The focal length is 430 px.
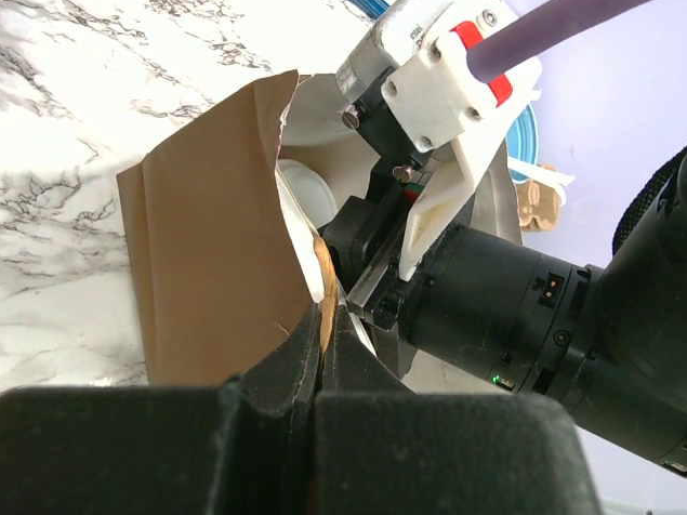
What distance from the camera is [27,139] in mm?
294

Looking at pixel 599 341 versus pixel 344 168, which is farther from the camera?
pixel 344 168

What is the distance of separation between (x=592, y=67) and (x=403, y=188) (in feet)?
2.705

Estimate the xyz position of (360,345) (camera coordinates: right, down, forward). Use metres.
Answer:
(0.004, 0.022, 0.103)

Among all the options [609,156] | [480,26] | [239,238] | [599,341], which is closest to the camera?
[480,26]

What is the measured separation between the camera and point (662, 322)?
107mm

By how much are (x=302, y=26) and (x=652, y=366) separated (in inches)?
18.03

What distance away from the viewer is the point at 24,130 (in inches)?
11.53

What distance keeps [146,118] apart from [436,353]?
1.009 ft

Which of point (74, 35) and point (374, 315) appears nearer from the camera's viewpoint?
point (374, 315)

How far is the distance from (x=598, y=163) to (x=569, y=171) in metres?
0.050

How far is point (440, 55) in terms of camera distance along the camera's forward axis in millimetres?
108

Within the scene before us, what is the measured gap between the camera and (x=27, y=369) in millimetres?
292

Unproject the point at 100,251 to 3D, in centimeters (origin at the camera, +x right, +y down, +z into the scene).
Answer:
(-18.6, -0.4, 32.4)

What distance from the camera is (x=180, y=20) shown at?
367 millimetres

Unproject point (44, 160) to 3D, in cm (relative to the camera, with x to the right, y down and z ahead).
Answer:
(-21.3, -6.9, 30.1)

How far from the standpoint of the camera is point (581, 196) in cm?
76.9

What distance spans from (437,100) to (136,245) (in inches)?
10.62

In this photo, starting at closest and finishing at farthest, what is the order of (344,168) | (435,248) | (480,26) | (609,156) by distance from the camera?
1. (480,26)
2. (435,248)
3. (344,168)
4. (609,156)

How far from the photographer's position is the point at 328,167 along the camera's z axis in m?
0.288

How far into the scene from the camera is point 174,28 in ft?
1.193

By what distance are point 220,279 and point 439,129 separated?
142 mm

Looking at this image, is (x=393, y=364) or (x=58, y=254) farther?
(x=58, y=254)
